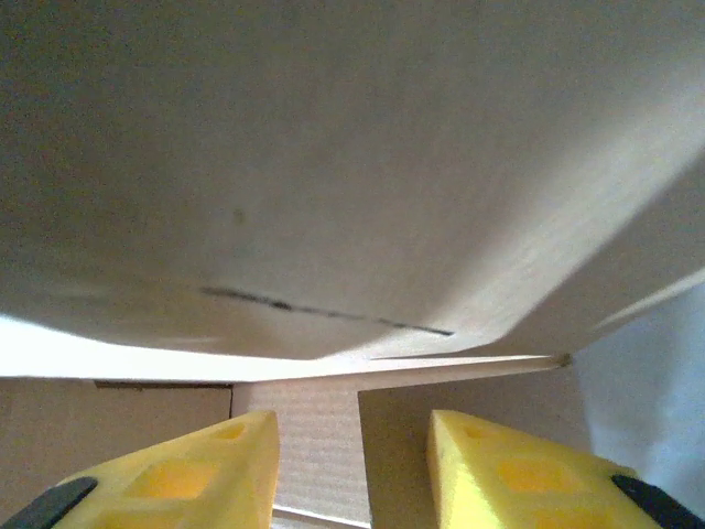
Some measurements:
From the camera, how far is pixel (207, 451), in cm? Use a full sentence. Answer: Pixel (207, 451) has a depth from the camera of 7.2 centimetres.
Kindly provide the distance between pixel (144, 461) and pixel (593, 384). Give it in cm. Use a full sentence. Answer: The vector from pixel (144, 461) to pixel (593, 384) has a length of 9.5 centimetres.
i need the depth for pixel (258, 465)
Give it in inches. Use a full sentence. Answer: Looking through the camera, pixel (258, 465) is about 3.0 inches away.
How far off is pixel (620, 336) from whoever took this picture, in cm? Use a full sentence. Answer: Measured from the camera, pixel (620, 336) is 9.8 centimetres away.
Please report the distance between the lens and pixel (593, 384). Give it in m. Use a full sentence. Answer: From the lens, pixel (593, 384) is about 0.100 metres away.
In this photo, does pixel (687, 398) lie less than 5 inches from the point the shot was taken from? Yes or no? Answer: Yes
